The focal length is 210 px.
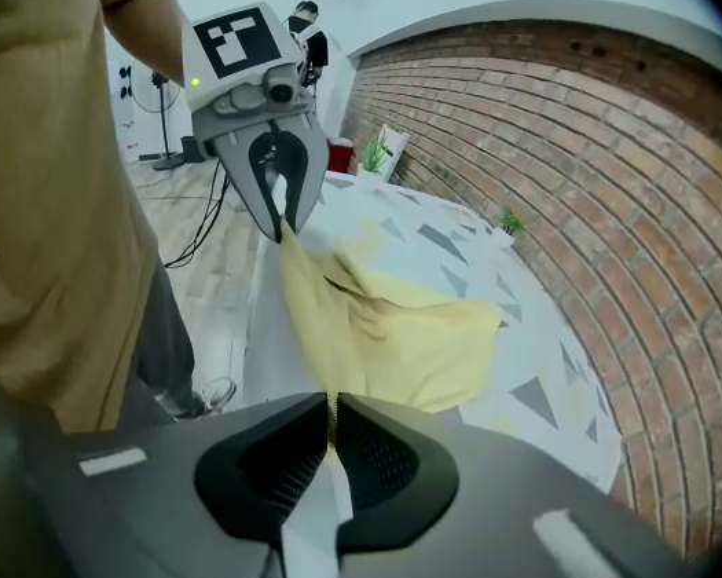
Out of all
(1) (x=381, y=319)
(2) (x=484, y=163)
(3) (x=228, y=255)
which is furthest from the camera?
(3) (x=228, y=255)

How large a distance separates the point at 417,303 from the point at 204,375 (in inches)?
34.83

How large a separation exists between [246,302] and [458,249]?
94.9cm

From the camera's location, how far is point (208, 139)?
11.8 cm

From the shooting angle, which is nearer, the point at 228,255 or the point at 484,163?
the point at 484,163

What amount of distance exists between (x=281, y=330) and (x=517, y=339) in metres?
0.328

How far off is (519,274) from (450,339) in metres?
0.358

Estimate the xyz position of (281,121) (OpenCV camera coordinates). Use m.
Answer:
(-0.063, -0.141, 0.138)

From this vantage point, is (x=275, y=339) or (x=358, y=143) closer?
(x=275, y=339)

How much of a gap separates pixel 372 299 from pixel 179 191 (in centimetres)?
216.0

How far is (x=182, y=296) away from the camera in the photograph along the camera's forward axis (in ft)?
2.724

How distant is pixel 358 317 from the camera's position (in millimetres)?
205

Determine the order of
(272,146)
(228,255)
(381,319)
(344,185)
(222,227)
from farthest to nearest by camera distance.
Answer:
(222,227) > (228,255) > (344,185) > (381,319) > (272,146)

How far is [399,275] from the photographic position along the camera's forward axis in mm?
274

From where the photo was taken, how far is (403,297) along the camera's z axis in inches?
9.38

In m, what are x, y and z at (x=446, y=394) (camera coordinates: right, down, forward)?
(0.083, 0.100, 0.181)

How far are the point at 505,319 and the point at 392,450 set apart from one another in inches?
12.54

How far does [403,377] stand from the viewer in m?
0.179

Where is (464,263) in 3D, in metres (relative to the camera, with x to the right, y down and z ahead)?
(0.190, -0.047, 0.365)

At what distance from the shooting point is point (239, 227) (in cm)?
127.7

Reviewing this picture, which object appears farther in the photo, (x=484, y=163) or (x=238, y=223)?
(x=238, y=223)

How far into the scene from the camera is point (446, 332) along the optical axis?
0.763 feet

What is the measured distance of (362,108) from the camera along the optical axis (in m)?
1.518
